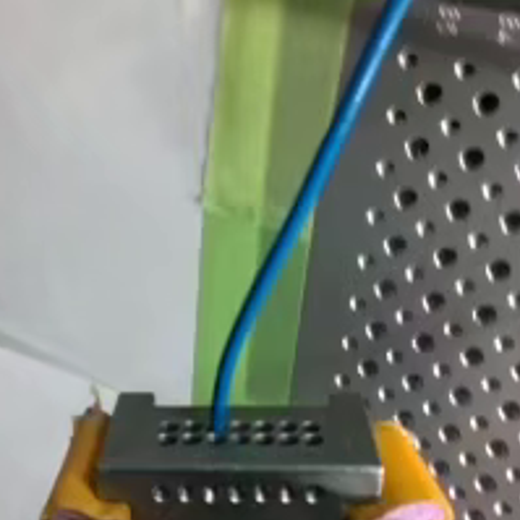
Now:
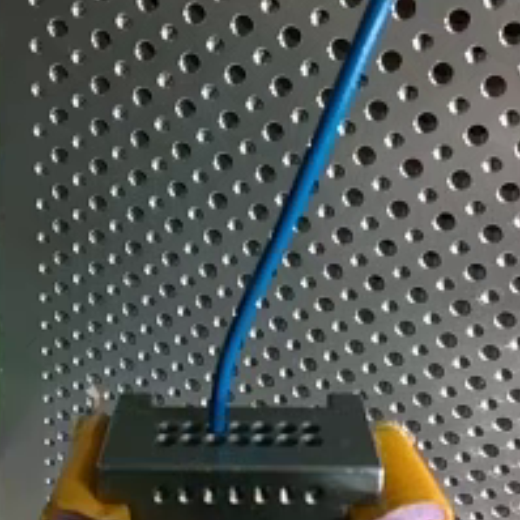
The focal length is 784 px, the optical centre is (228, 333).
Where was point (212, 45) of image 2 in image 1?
out of view
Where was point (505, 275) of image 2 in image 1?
out of view
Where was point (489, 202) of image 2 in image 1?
out of view
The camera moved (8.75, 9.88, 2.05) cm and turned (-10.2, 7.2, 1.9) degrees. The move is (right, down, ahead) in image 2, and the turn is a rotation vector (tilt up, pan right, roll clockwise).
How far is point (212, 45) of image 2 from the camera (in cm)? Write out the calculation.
Match in image 1: out of view, so can't triangulate
Estimated depth ≈ 32.4 cm
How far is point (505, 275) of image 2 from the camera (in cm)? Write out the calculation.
Match in image 1: out of view, so can't triangulate
Estimated depth ≈ 34.6 cm
